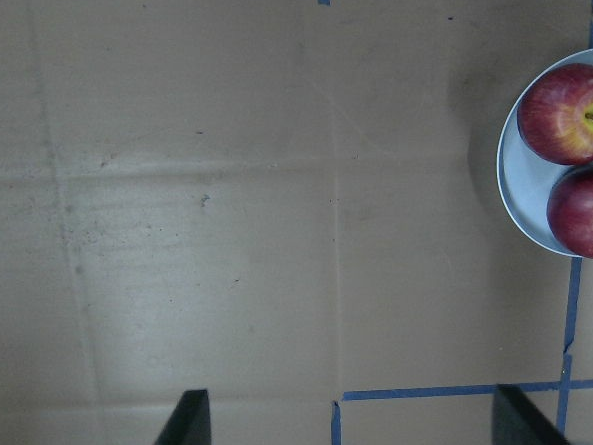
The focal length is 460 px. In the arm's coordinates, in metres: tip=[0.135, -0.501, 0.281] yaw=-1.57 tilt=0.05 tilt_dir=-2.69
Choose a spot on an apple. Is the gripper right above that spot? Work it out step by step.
Apple: pixel (573, 115)
Where the gripper would land: (321, 249)
Gap right in the image ≈ 0.187 m
Gap up in the image ≈ 0.111 m
Image right, in the arm's axes = (cos(yaw), sin(yaw)) = (cos(-1.57), sin(-1.57)) = (0.001, -1.000)
Image up, in the arm's axes = (-sin(yaw), cos(yaw)) = (1.000, 0.001)
Move = gap right × image right + gap up × image up = 0.187 × (0.001, -1.000) + 0.111 × (1.000, 0.001) = (0.111, -0.187) m
New position = tip + move = (0.135, -0.501) + (0.111, -0.187) = (0.246, -0.688) m
Length of the move = √(0.111² + (-0.187)²) = 0.217 m
Lined up (within 0.02 m)? 0.217 ≥ 0.02, so no
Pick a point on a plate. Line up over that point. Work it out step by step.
Plate: pixel (526, 176)
Where the gripper would land: (321, 249)
Gap right in the image ≈ 0.185 m
Gap up in the image ≈ 0.064 m
Image right, in the arm's axes = (cos(yaw), sin(yaw)) = (cos(-1.57), sin(-1.57)) = (0.001, -1.000)
Image up, in the arm's axes = (-sin(yaw), cos(yaw)) = (1.000, 0.001)
Move = gap right × image right + gap up × image up = 0.185 × (0.001, -1.000) + 0.064 × (1.000, 0.001) = (0.064, -0.185) m
New position = tip + move = (0.135, -0.501) + (0.064, -0.185) = (0.199, -0.686) m
Length of the move = √(0.064² + (-0.185)²) = 0.196 m
Lined up to begin with (within 0.02 m)? 0.196 ≥ 0.02, so no
